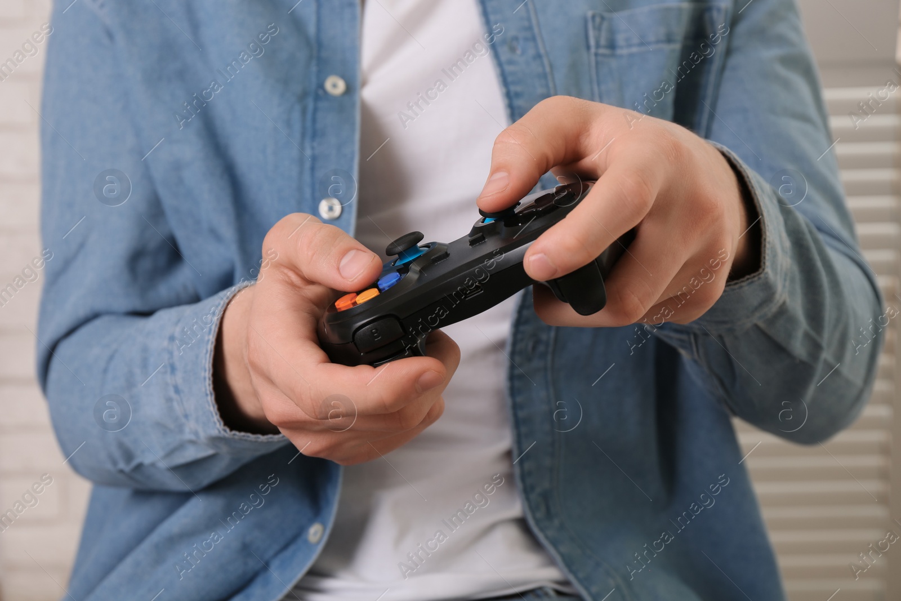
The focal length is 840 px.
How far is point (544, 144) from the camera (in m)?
0.378
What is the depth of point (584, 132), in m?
0.393
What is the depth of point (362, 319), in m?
0.375
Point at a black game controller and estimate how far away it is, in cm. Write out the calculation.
Pixel: (459, 282)
Endpoints: (321, 339), (626, 236)
Size in pixels = √((626 − 321)² + (339 − 236)²) = 322 px
Real size ≈ 14.5 cm
Distance from the camera = focal length × real size ÷ size in pixels = 840 × 14.5 ÷ 322 = 37.8 cm
